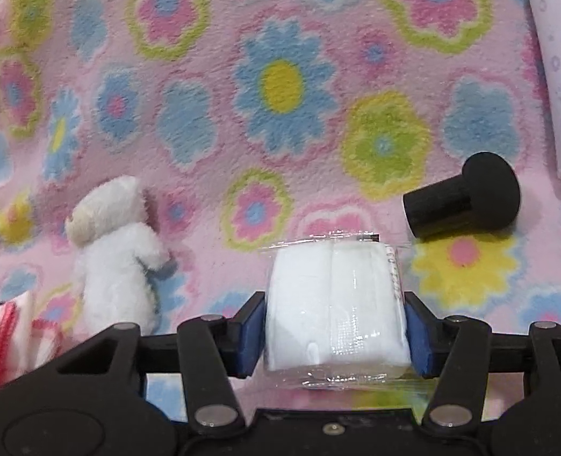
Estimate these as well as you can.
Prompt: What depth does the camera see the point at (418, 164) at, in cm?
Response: About 20.8 cm.

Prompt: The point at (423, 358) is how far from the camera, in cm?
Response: Estimated at 9.7 cm.

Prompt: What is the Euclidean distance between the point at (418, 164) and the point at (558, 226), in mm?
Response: Looks like 83 mm.

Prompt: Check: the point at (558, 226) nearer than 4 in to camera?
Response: Nope.

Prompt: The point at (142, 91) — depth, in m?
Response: Roughly 0.246 m from the viewpoint.

